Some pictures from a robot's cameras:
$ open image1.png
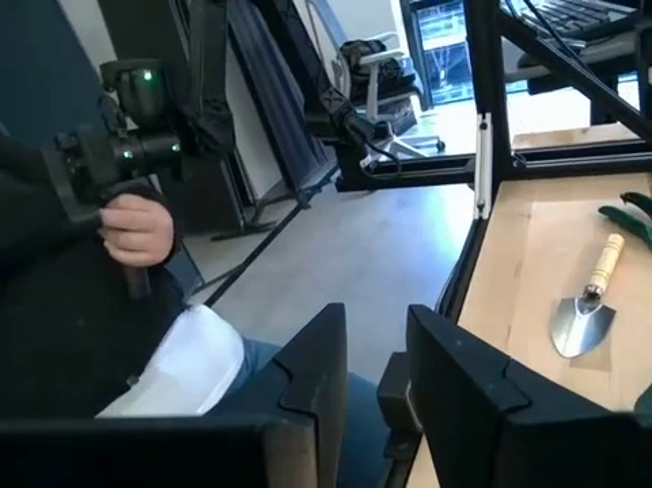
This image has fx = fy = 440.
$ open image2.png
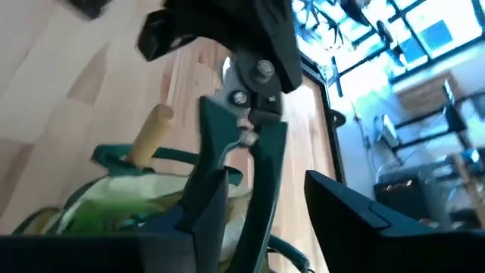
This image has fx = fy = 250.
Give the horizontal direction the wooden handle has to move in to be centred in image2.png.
Right.

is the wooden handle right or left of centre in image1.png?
Right.

